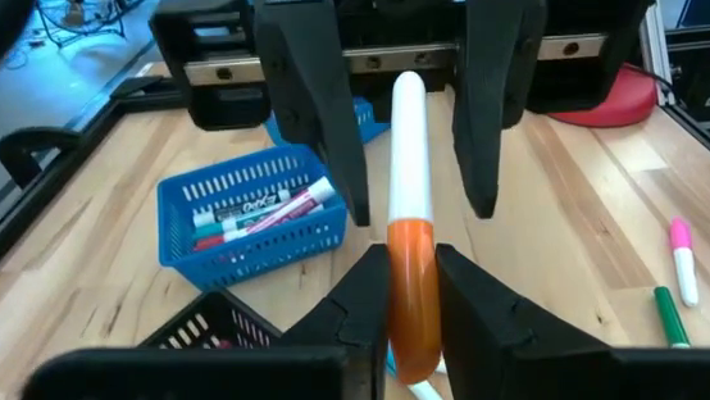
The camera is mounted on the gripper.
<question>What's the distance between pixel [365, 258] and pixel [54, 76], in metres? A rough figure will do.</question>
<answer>About 3.93 m.</answer>
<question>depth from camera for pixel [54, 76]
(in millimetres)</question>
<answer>I'd say 3180 mm.</answer>
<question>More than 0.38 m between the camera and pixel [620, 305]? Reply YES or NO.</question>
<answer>NO</answer>
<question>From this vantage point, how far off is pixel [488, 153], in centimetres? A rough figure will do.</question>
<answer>12 cm from the camera.</answer>
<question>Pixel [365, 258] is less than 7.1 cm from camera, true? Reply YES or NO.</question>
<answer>NO</answer>
